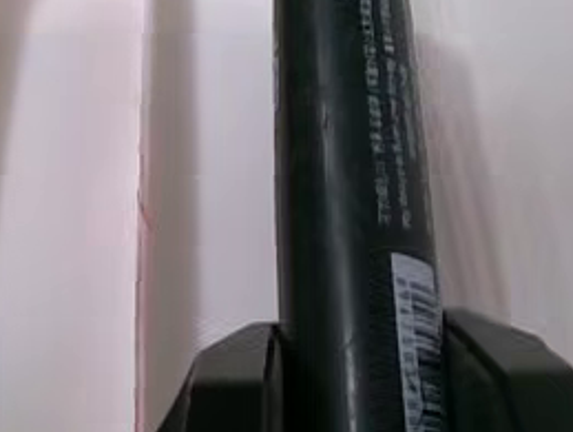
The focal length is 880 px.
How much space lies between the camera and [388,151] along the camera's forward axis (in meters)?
0.102

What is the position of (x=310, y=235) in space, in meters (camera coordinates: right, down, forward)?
(0.003, 0.002, 0.096)

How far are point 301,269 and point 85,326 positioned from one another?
0.244ft

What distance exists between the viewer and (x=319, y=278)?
0.304 ft

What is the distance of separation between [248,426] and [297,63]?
54 mm

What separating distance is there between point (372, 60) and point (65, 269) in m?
0.080

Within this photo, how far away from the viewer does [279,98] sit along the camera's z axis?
11.3 cm

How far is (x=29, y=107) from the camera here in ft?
0.593

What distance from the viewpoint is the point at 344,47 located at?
4.29 inches

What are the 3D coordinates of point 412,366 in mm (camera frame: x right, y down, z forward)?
(12, 15, 85)

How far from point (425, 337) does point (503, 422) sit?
1.9 centimetres

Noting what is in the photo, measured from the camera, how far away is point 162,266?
0.163 metres

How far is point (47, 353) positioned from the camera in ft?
0.505

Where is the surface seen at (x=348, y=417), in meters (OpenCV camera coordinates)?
(0.006, 0.019, 0.083)

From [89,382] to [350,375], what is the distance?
0.079 metres

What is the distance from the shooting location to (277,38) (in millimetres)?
119

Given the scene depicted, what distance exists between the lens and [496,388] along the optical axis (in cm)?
7.4
